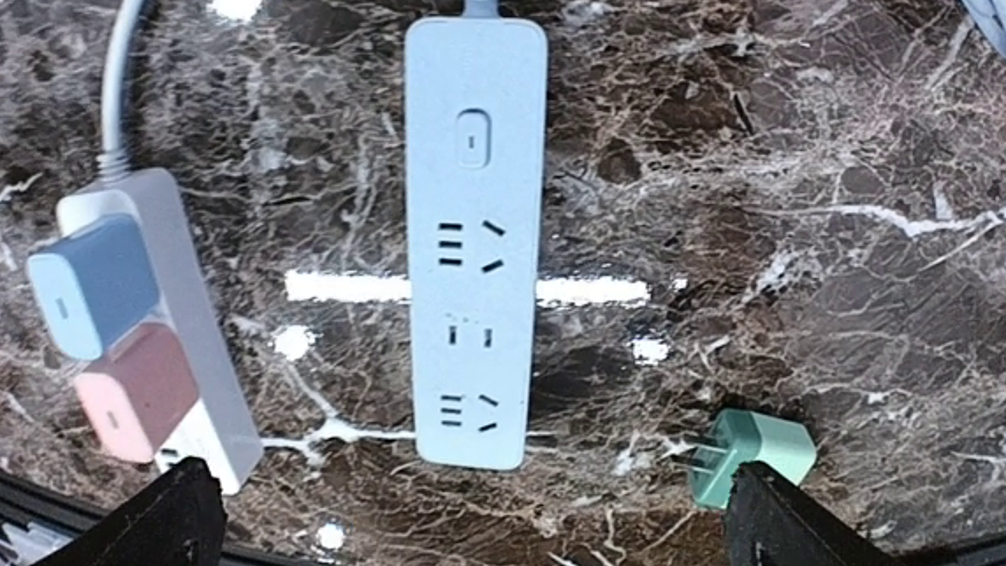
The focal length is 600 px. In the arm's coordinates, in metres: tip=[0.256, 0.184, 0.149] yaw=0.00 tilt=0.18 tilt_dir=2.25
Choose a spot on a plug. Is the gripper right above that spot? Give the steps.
Plug: pixel (743, 435)
Where the gripper would land: (515, 256)
Gap right in the image: about 0.096 m
Gap up in the image: about -0.081 m
Image right, in the arm's axes = (cos(yaw), sin(yaw)) = (cos(0.00), sin(0.00)) = (1.000, 0.000)
Image up, in the arm's axes = (-sin(yaw), cos(yaw)) = (0.000, 1.000)
Move = gap right * image right + gap up * image up = 0.096 * (1.000, 0.000) + (-0.081) * (0.000, 1.000) = (0.096, -0.081) m
Target = tip + move = (0.256, 0.184) + (0.096, -0.081) = (0.352, 0.103) m
Length of the move = sqrt(0.096^2 + (-0.081)^2) = 0.126 m
Lined up (within 0.02 m)? 0.126 >= 0.02, so no
